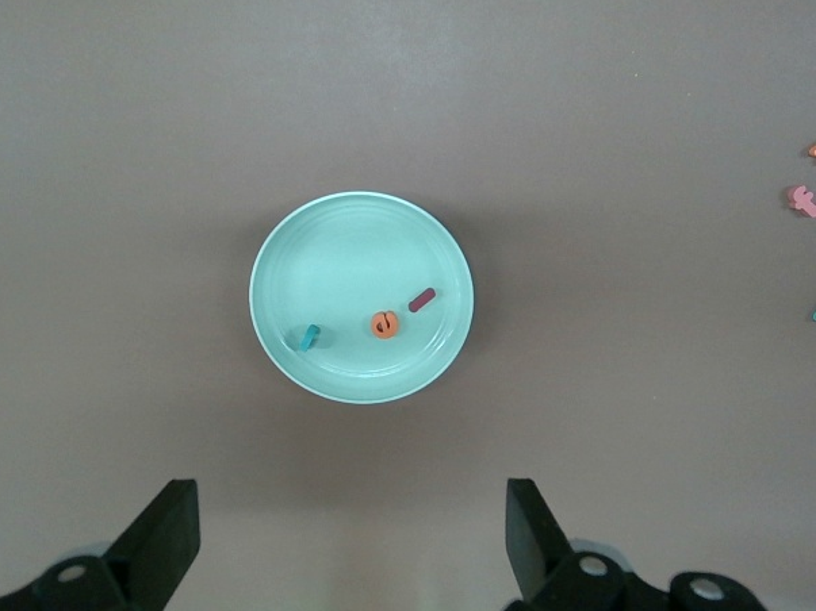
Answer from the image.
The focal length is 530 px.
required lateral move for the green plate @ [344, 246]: Left
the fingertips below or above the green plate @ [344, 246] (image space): Below
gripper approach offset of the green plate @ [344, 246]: 31.2 cm
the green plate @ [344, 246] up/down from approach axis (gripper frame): 7.6 cm up
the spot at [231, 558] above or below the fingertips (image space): Below
